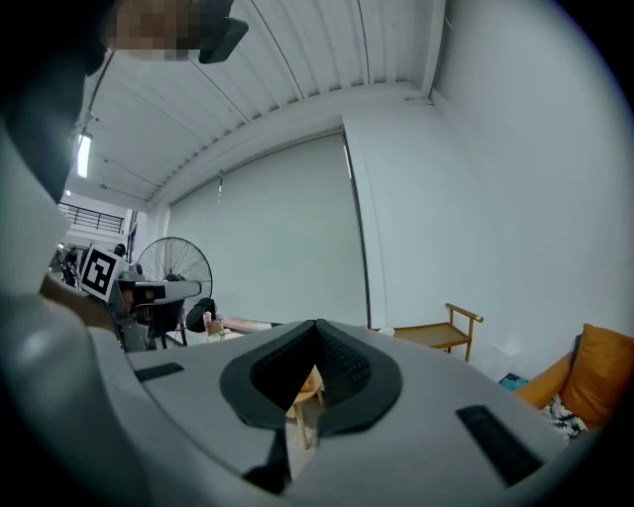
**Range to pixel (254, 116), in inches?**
53.3 in

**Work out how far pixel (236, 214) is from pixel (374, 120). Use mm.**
1770 mm

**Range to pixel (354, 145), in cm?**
109.9 cm

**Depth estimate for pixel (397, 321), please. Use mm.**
898 mm

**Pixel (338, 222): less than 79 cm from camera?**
no

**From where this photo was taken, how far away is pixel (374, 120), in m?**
1.067 m

